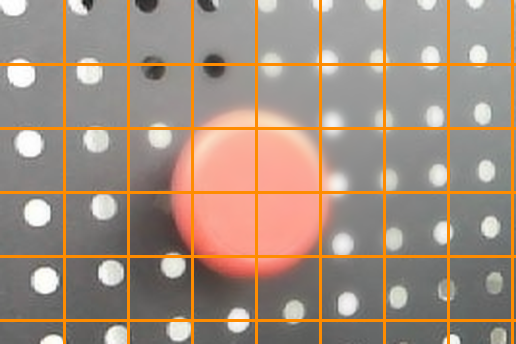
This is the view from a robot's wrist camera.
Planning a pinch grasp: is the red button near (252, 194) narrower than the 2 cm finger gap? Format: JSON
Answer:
{"result": false}
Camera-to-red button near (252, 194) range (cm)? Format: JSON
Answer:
{"result_cm": 22.5}
